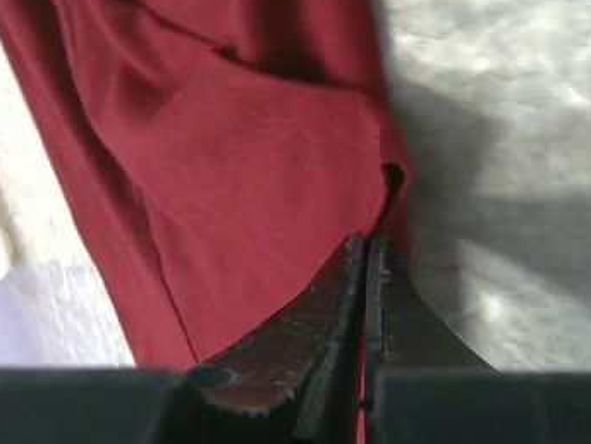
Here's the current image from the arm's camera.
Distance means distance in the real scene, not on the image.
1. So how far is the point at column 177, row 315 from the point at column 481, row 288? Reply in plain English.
approx 17.7 cm
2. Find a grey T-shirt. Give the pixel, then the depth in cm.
No grey T-shirt in view, so I can't say.
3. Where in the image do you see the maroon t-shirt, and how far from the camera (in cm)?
column 227, row 102, 17.1 cm
